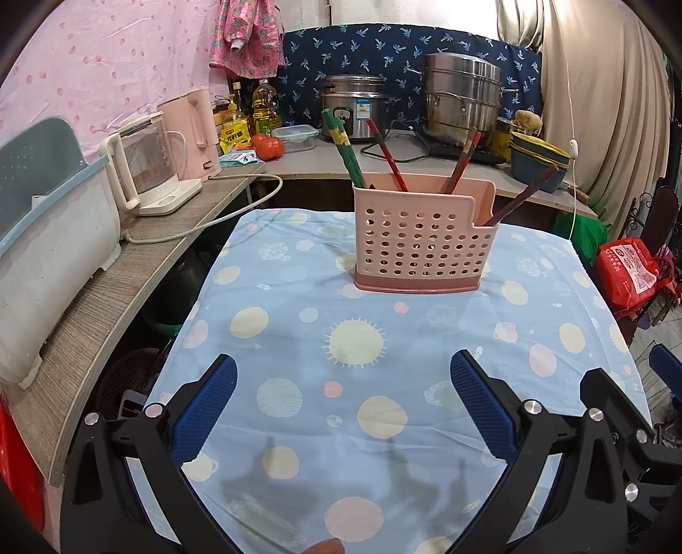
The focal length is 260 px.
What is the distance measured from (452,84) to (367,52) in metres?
0.471

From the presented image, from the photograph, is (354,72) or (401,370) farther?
(354,72)

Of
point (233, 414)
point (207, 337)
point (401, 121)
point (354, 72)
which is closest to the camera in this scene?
point (233, 414)

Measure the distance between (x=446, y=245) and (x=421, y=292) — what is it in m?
0.077

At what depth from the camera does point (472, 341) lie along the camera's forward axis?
0.283m

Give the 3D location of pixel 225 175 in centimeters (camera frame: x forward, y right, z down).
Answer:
(60.0, -30.2, -26.4)

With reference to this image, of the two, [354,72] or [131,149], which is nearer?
[131,149]

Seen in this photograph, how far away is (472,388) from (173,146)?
0.702 metres

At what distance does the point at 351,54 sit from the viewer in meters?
0.816

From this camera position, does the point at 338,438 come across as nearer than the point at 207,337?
Yes

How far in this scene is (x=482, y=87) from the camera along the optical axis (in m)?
0.560

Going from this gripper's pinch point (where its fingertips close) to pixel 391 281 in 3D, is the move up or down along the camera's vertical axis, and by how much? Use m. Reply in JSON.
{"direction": "up", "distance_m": 0.028}

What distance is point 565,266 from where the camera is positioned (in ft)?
1.244

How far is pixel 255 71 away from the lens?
833mm

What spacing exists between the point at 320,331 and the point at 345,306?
0.164 ft

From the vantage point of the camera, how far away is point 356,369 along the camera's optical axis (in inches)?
10.59

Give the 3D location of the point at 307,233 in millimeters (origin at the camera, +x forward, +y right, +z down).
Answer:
(472, -61, -78)

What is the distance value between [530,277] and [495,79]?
66.8cm

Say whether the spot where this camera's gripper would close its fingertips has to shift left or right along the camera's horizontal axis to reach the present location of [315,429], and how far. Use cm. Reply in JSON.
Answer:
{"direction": "left", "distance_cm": 2.4}

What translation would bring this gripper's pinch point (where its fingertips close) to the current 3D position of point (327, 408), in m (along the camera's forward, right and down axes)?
(0.106, -0.014, 0.095)

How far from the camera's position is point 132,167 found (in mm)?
386

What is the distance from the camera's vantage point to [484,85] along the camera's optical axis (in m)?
0.556

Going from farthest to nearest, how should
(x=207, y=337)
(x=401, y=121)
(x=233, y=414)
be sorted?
(x=401, y=121)
(x=207, y=337)
(x=233, y=414)

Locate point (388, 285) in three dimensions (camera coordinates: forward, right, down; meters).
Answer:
(0.353, 0.064, 0.012)

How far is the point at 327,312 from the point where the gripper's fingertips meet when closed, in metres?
0.202

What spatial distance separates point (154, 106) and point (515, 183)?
116.9 cm

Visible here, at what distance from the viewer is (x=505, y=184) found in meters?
0.614
